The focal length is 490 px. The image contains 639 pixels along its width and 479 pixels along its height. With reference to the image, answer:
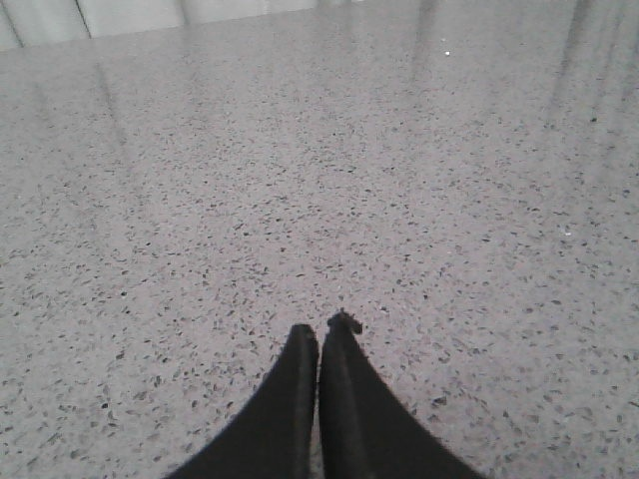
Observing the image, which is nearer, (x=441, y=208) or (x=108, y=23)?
(x=441, y=208)

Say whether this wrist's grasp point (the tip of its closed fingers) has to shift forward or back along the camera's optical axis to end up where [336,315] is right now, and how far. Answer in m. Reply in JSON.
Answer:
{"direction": "forward", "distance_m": 0.054}

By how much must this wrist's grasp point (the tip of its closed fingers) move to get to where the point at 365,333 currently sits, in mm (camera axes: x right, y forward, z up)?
(16, 56, -7)

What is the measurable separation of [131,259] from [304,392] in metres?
0.157

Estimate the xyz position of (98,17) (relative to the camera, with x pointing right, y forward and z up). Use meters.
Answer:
(-0.241, 0.539, 0.220)

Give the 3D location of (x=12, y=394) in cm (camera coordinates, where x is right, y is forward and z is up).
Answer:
(-10.1, 16.4, -5.8)

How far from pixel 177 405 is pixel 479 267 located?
0.397 ft

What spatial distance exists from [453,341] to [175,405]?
3.64 inches

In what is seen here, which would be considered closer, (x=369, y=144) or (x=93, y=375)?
(x=93, y=375)

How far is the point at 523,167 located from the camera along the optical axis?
253mm

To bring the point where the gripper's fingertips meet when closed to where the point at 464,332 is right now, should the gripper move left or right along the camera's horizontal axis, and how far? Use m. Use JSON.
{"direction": "right", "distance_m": 0.050}

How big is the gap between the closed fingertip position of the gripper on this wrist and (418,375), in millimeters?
54

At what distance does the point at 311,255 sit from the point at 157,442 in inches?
3.61

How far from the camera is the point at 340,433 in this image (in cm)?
7.3

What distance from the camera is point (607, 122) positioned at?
0.286m

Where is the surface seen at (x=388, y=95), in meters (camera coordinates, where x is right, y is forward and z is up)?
(0.049, 0.348, 0.088)

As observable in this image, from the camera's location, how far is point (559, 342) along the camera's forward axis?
16.3 centimetres

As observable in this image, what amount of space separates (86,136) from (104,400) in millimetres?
224

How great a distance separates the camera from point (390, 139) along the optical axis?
0.956 ft

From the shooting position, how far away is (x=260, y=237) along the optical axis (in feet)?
0.730

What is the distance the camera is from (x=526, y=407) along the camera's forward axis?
145mm

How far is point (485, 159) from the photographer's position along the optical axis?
263 millimetres

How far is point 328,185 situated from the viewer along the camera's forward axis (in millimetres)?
254

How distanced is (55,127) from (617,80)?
388 mm

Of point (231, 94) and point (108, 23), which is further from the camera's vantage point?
point (108, 23)

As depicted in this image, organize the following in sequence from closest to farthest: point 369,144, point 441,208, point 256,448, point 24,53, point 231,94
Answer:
1. point 256,448
2. point 441,208
3. point 369,144
4. point 231,94
5. point 24,53

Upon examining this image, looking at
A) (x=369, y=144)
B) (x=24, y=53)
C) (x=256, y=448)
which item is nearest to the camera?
(x=256, y=448)
